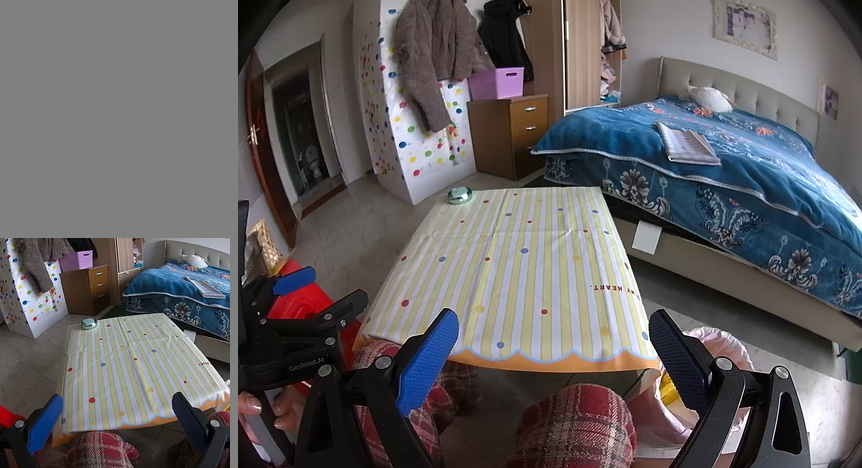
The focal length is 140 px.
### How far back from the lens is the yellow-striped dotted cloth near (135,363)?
36.8 centimetres

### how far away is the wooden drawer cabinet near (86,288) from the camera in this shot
136.1 centimetres

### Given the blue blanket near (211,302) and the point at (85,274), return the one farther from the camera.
The point at (85,274)

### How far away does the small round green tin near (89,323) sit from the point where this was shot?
52.5 centimetres

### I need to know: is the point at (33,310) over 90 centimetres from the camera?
Yes

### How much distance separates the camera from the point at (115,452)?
18.6 centimetres

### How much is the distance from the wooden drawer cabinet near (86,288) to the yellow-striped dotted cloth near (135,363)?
128.9 centimetres

